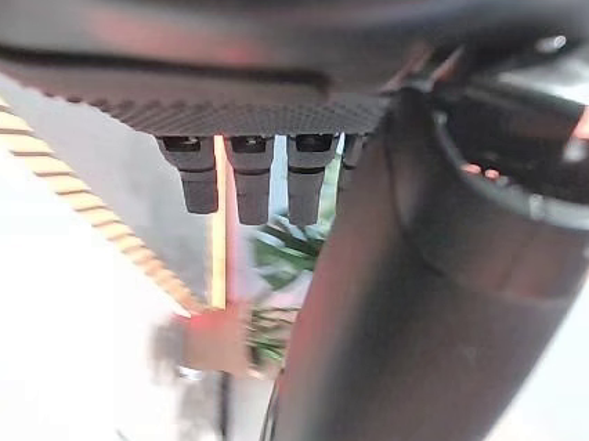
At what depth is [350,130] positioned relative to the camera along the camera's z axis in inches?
3.58

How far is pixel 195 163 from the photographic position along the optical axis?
0.482ft

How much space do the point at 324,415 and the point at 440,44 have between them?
60 millimetres

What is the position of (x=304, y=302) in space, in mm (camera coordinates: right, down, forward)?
(2, 15, 77)

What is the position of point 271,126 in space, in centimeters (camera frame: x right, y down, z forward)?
(-0.5, -2.0, 8.9)

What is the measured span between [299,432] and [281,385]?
1.0 cm

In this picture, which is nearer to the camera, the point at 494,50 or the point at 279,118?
the point at 494,50

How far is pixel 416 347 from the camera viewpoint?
0.06 m

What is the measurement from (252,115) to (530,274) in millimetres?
60

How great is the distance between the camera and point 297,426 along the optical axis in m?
0.08

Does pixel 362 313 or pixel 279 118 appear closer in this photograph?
pixel 362 313

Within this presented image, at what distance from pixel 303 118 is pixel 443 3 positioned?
0.04m

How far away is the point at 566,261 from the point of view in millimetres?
51

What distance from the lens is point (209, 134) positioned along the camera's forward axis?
111 mm

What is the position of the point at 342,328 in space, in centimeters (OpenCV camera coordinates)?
(0.7, 1.6, 6.4)

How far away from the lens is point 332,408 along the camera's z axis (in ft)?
0.23

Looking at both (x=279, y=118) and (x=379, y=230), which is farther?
(x=279, y=118)

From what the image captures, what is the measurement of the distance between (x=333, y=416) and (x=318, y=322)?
0.02 meters

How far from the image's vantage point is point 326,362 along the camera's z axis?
0.223ft

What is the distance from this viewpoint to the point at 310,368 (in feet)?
0.24
